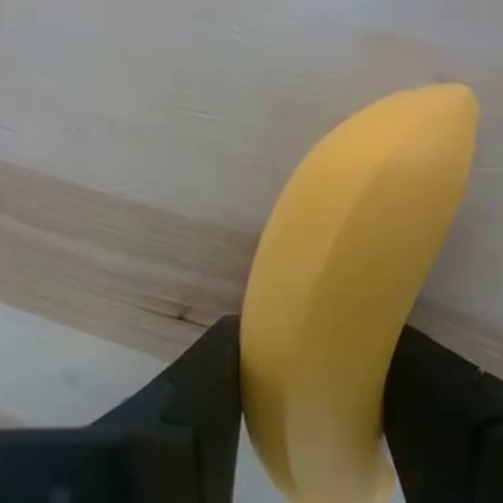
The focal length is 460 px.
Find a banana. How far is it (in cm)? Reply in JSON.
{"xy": [370, 196], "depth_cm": 7.5}
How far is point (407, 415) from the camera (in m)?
0.08
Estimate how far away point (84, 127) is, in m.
0.10
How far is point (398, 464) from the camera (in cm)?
8.5
